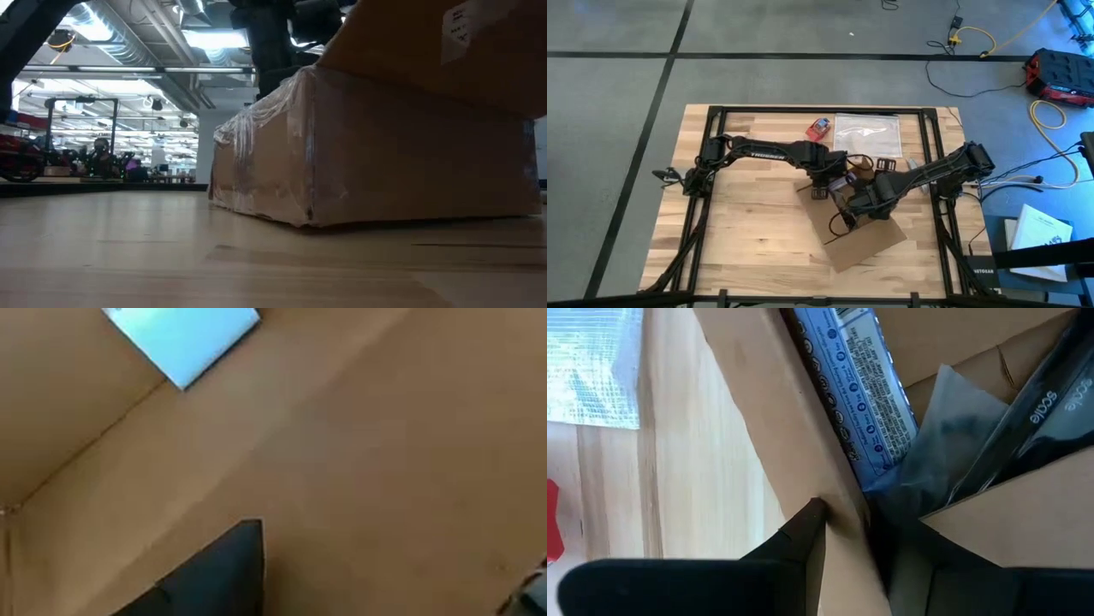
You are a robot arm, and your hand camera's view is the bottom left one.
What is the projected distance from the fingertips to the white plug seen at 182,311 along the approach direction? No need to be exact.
11 cm
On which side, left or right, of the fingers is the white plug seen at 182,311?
left
